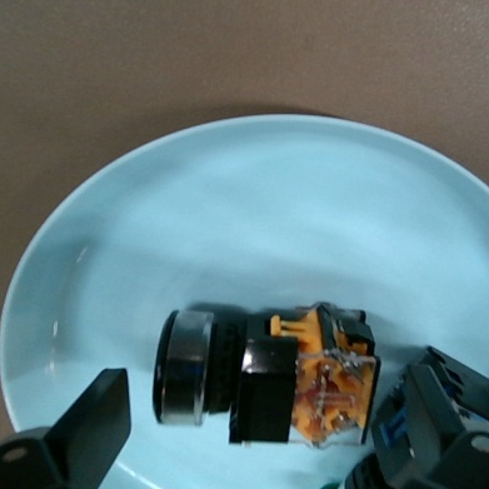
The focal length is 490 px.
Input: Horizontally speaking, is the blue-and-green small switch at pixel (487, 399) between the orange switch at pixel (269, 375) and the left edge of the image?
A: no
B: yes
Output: A
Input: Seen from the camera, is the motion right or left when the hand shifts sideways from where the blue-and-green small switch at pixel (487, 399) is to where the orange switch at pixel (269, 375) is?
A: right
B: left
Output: B
